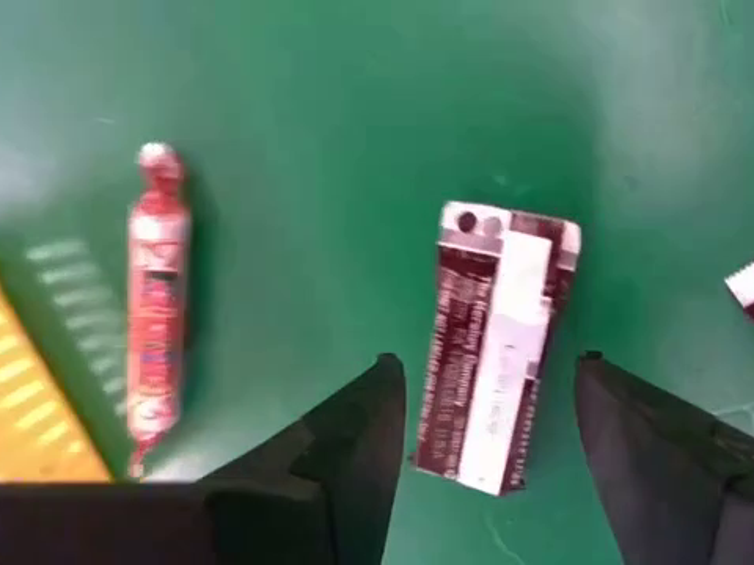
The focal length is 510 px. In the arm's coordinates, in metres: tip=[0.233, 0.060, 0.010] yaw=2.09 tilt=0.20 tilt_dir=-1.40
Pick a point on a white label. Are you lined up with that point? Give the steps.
White label: at (500, 298)
Spot straight below the gripper: (496, 362)
Error right in the image: about 0.000 m
Error up in the image: about 0.015 m
Image right, in the arm's axes = (cos(yaw), sin(yaw)) = (cos(2.09), sin(2.09)) = (-0.496, 0.868)
Image up, in the arm's axes = (-sin(yaw), cos(yaw)) = (-0.868, -0.496)
Move = error right * image right + error up * image up = 0.000 * (-0.496, 0.868) + 0.015 * (-0.868, -0.496) = (-0.013, -0.007) m
Target = tip + move = (0.233, 0.060) + (-0.013, -0.007) = (0.220, 0.053) m
Length of the move = sqrt((-0.013)^2 + (-0.007)^2) = 0.015 m
Lined up (within 0.02 m)? 0.015 < 0.02, so yes
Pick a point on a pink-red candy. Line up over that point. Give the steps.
Pink-red candy: at (159, 328)
Spot straight below the gripper: (496, 362)
Error right in the image: about -0.085 m
Error up in the image: about 0.004 m
Image right, in the arm's axes = (cos(yaw), sin(yaw)) = (cos(2.09), sin(2.09)) = (-0.496, 0.868)
Image up, in the arm's axes = (-sin(yaw), cos(yaw)) = (-0.868, -0.496)
Move = error right * image right + error up * image up = -0.085 * (-0.496, 0.868) + 0.004 * (-0.868, -0.496) = (0.039, -0.076) m
Target = tip + move = (0.233, 0.060) + (0.039, -0.076) = (0.272, -0.016) m
Length of the move = sqrt(0.039^2 + (-0.076)^2) = 0.085 m
Lined up to begin with (within 0.02 m)? 0.085 >= 0.02, so no
